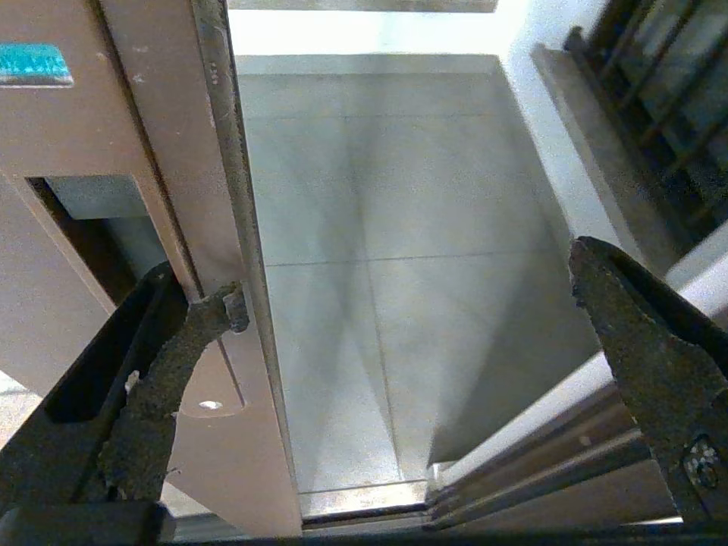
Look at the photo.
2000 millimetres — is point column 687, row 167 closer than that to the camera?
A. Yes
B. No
A

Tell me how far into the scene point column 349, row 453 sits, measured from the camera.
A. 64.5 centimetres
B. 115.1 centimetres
B

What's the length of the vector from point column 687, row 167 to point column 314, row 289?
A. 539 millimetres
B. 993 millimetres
B

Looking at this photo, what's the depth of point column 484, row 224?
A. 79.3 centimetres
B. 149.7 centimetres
B

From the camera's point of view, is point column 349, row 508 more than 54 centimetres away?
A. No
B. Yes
B

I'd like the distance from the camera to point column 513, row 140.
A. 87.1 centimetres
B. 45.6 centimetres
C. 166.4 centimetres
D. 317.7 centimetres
C

